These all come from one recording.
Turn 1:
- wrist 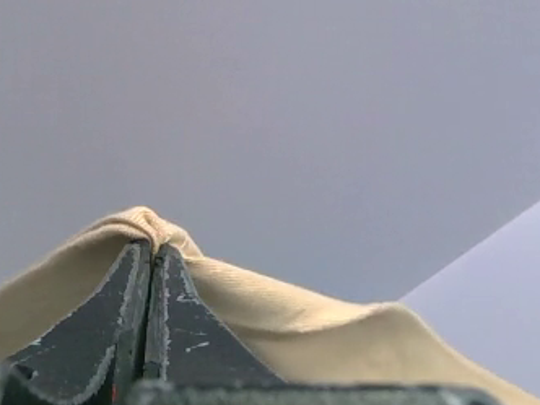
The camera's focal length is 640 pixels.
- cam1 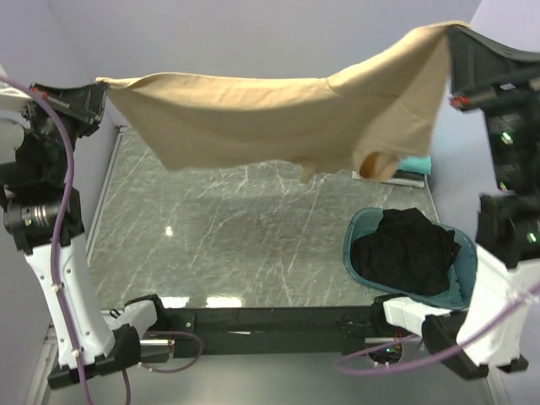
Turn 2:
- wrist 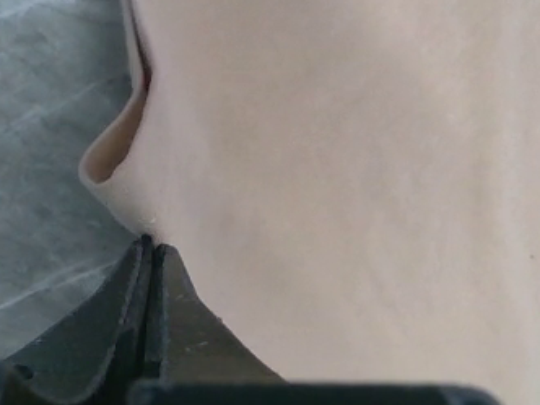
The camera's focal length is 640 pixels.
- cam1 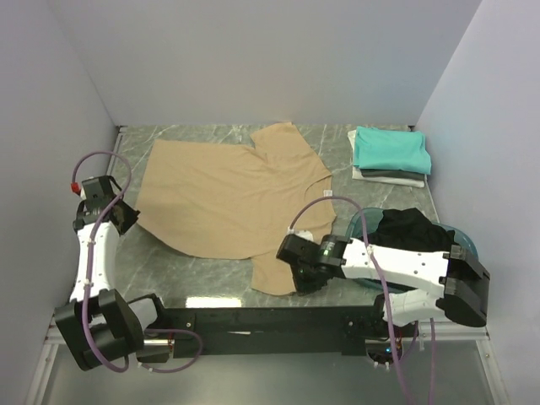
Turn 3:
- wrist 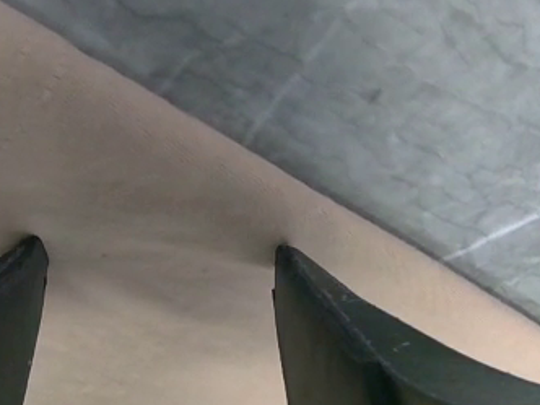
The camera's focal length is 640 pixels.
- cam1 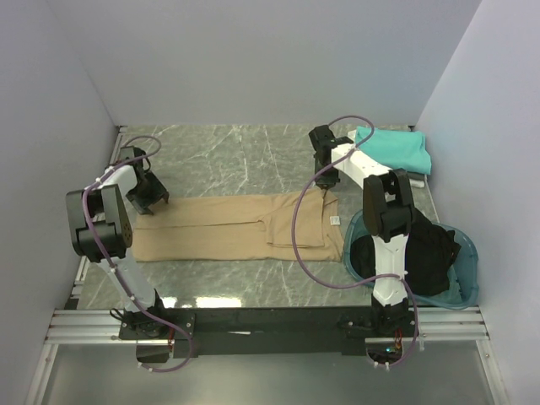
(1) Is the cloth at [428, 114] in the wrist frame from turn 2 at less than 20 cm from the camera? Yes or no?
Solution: no
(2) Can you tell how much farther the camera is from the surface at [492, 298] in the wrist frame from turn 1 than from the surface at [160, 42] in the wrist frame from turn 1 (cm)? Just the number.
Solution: 40.3
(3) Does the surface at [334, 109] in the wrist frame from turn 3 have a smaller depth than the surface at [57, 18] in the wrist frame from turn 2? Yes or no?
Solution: yes
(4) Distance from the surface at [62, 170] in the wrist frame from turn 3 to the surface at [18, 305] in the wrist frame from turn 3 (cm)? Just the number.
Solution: 3.1
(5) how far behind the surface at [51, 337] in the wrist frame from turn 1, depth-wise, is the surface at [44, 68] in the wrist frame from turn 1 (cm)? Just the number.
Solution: 52.0
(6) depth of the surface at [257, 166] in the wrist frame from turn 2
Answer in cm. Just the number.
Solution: 27.1
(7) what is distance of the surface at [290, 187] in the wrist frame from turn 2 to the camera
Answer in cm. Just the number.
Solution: 28.0
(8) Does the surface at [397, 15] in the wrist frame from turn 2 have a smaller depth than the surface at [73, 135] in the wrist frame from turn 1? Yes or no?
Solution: yes
